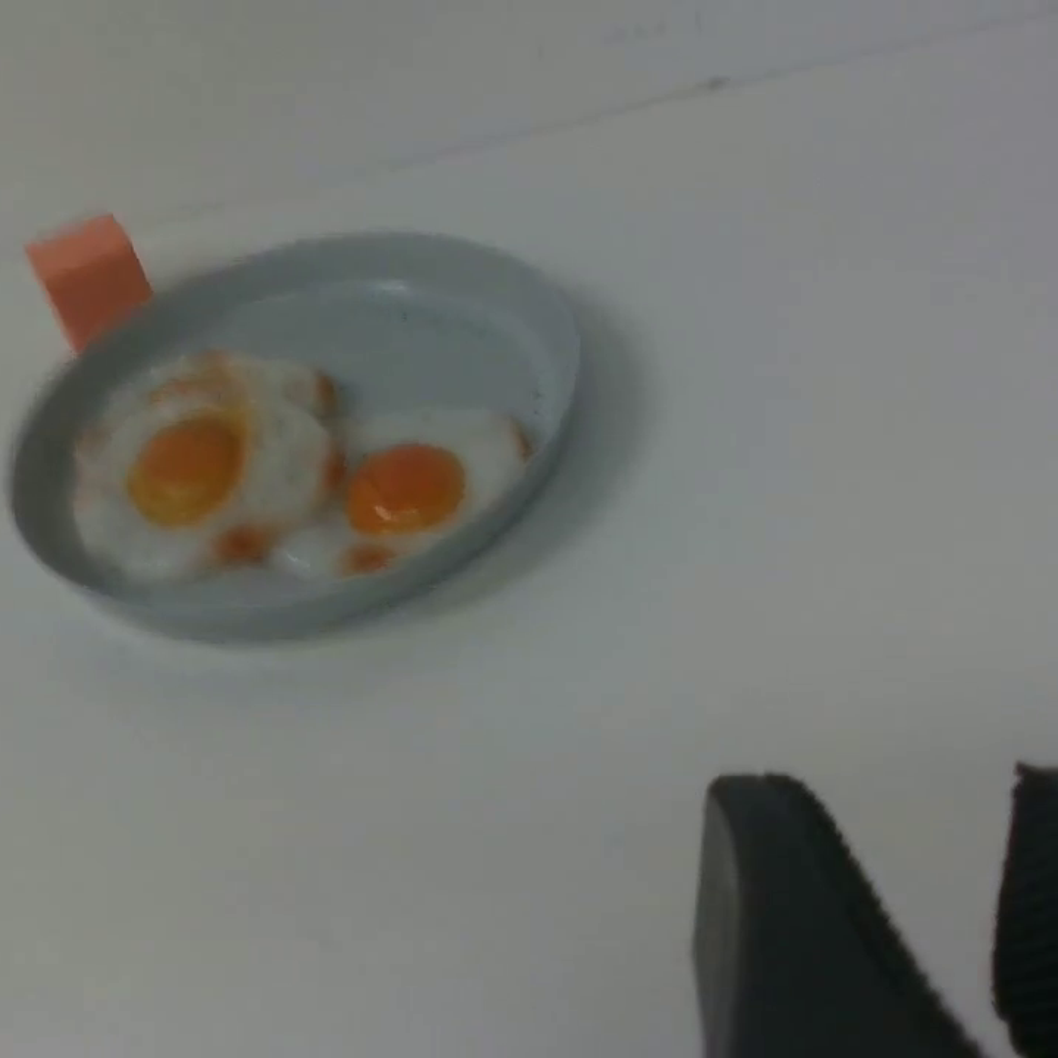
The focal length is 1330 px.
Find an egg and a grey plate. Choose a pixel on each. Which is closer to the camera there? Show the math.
Egg: pixel (437, 460), depth: about 39.6 cm
Grey plate: pixel (437, 328), depth: about 46.6 cm
Compare the depths: 39.6 < 46.6
Answer: egg
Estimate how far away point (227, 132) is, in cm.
55.5
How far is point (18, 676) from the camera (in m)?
0.392
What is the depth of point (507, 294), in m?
0.451
